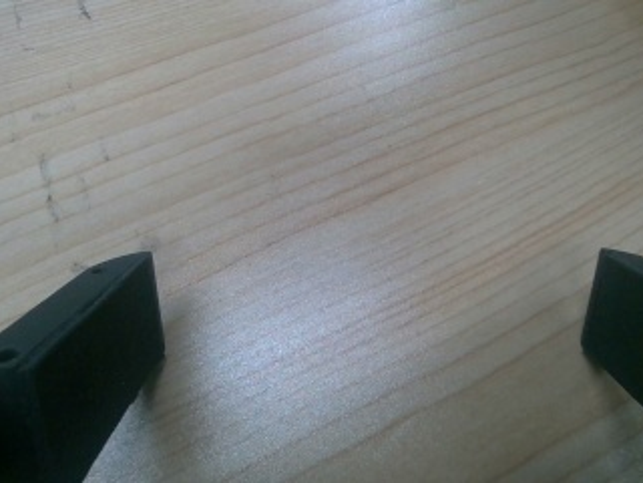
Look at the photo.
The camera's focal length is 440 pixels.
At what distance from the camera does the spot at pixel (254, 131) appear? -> 12.4 cm.
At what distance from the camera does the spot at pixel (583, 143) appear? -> 12.3 cm.
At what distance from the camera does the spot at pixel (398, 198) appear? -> 11.5 cm.
